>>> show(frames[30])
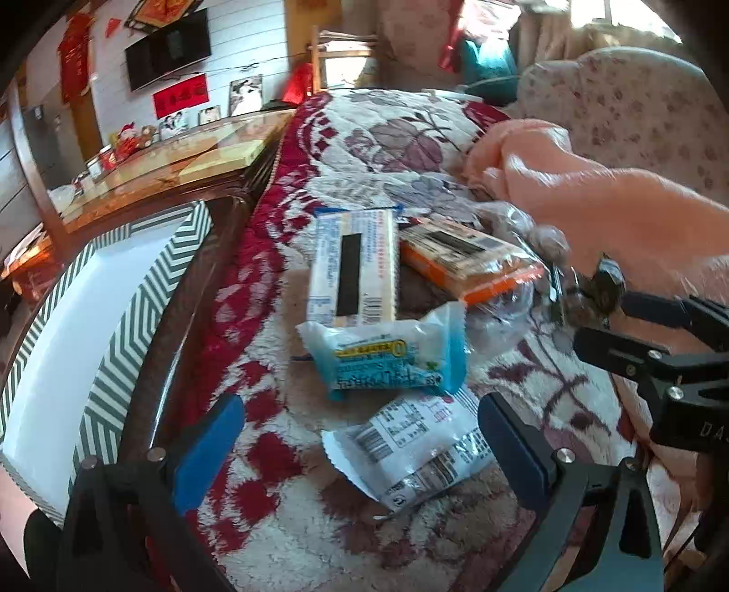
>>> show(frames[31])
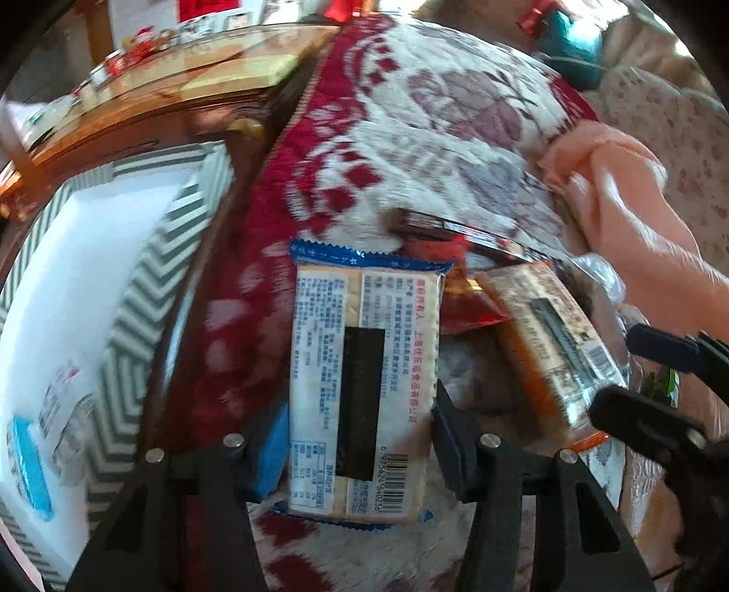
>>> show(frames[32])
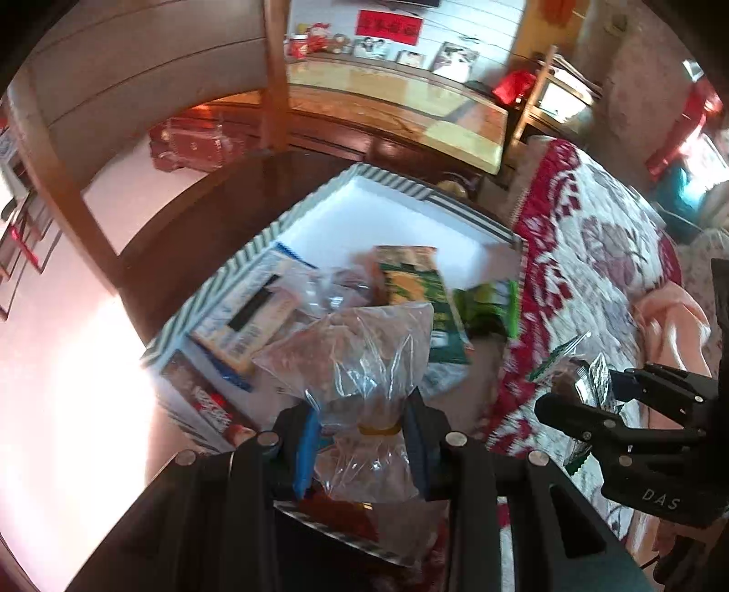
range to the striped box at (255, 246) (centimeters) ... 22.3
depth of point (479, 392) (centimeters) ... 19.6
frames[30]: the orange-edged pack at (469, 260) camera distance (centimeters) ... 16.1
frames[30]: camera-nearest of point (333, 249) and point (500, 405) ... point (500, 405)
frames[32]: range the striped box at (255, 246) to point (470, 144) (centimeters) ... 49.9
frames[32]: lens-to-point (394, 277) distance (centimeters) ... 20.7
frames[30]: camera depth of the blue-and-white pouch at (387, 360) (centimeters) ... 13.4
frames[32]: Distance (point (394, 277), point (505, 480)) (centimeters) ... 16.4
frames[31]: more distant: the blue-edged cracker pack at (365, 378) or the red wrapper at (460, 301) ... red wrapper
